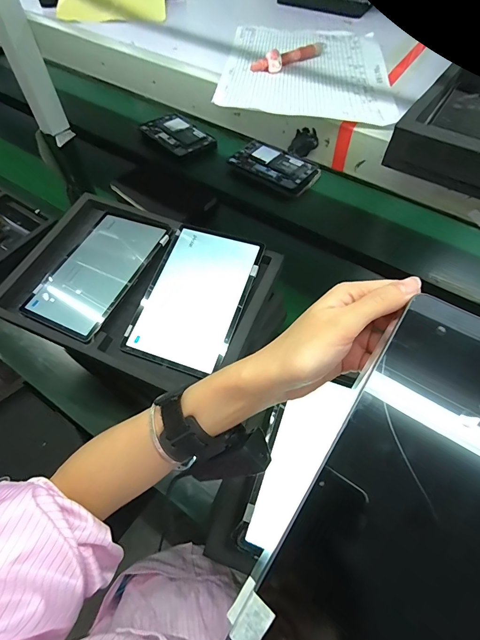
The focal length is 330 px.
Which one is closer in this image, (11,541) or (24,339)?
(11,541)

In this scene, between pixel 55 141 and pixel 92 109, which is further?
pixel 92 109

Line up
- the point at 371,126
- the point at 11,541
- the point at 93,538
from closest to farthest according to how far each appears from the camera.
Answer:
the point at 11,541
the point at 93,538
the point at 371,126

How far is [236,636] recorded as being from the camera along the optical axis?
0.150m

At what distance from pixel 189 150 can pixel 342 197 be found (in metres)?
0.549

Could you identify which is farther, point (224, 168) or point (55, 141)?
point (224, 168)

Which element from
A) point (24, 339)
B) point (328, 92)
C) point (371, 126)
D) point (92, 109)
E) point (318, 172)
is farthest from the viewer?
point (92, 109)

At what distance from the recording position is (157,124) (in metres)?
1.259

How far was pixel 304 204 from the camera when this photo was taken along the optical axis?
1.167 meters

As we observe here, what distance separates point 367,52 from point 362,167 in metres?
0.240

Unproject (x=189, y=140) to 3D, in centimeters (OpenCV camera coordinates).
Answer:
(-18.1, -64.1, 119.2)

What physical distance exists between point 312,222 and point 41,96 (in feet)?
2.787

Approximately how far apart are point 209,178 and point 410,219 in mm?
686

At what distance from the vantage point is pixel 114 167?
0.986 m

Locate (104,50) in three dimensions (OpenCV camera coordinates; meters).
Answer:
(-0.197, -0.393, 0.485)

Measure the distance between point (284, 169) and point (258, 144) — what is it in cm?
17.5

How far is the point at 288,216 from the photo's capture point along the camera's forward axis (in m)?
1.186

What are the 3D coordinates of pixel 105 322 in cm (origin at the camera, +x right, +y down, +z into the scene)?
(-21.9, 0.3, 54.4)

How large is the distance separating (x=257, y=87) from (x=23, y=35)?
43.7cm

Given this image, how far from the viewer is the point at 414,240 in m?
1.084

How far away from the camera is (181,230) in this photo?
0.616 metres

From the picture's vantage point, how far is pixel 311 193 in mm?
1147

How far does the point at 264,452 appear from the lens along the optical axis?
0.910 ft
